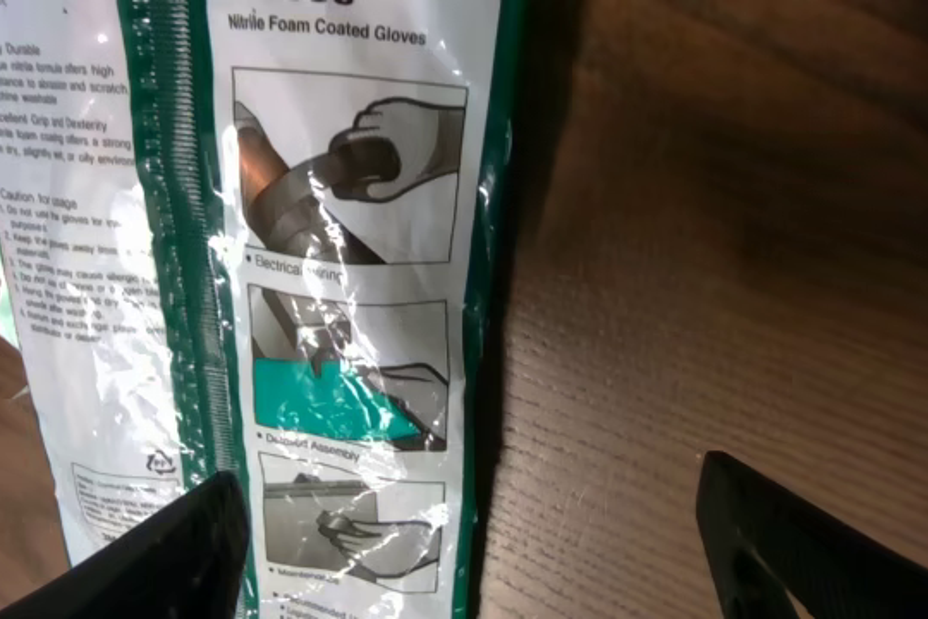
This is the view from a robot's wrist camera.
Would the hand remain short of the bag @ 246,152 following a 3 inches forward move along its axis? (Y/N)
N

